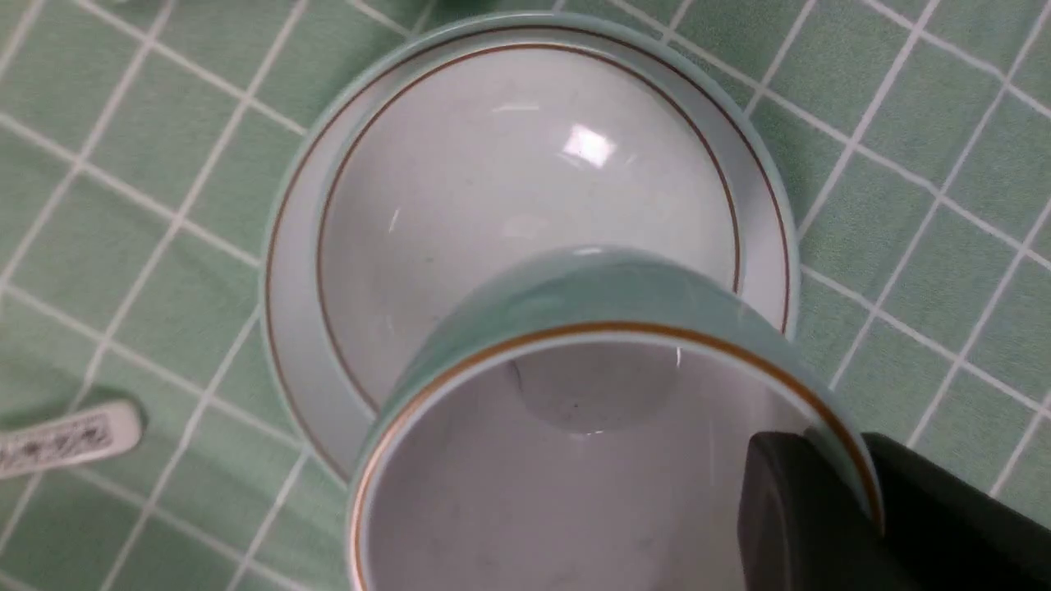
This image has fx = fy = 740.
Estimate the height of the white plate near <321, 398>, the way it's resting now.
2.0 centimetres
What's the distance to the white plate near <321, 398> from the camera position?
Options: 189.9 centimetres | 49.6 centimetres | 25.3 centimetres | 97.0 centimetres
25.3 centimetres
